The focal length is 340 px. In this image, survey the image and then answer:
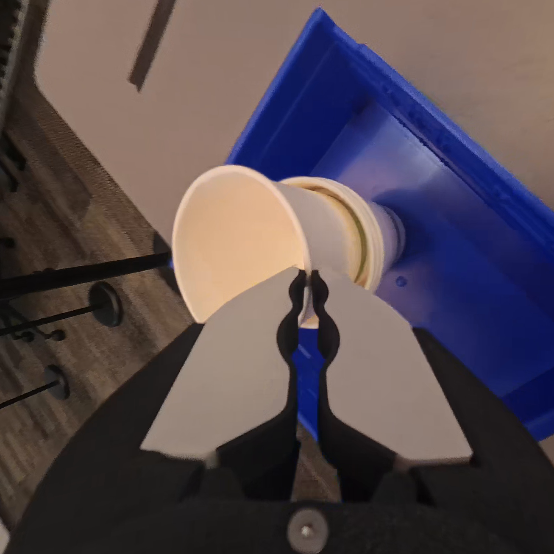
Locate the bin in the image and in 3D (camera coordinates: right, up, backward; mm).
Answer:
(477, 286), at (166, -9, -265)

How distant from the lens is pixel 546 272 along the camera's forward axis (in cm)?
23.8

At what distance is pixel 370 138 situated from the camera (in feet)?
0.96

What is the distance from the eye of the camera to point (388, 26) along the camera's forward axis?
0.891ft

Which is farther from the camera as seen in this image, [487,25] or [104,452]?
[487,25]

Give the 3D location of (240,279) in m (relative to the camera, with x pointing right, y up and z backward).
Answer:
(-0.018, -0.002, -0.184)

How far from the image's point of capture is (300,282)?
0.381 ft

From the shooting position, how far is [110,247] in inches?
69.24

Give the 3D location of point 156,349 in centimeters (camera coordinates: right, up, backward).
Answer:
(-59.1, -37.5, -175.8)

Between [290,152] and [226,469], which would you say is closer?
[226,469]

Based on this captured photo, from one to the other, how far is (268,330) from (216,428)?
3.1cm

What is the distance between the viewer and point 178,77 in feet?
1.28

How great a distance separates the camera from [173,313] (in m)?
1.63

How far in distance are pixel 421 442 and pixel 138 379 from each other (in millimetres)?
62

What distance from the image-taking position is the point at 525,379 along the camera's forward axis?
0.840 feet

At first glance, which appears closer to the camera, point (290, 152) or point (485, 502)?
point (485, 502)

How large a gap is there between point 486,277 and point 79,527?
0.29m

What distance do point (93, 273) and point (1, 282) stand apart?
0.21 metres
